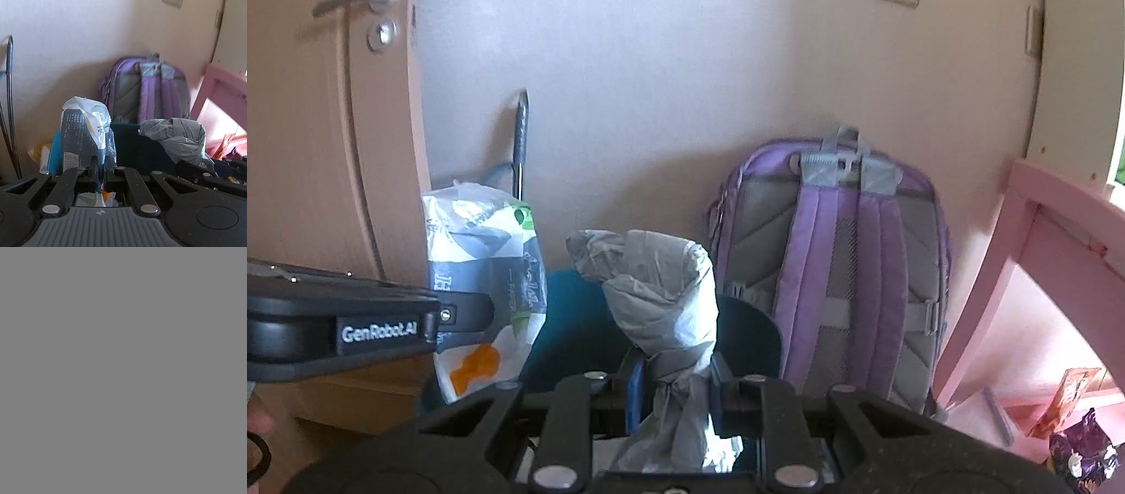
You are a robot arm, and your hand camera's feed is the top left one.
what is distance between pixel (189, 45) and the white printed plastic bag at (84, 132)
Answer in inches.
approximately 25.2 in
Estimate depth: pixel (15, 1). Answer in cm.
approximately 31.2 cm
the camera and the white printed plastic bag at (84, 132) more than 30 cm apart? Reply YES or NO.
NO
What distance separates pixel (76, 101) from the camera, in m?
approximately 0.135 m
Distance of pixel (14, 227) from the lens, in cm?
approximately 4.2 cm
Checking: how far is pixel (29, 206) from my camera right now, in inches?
approximately 2.3 in
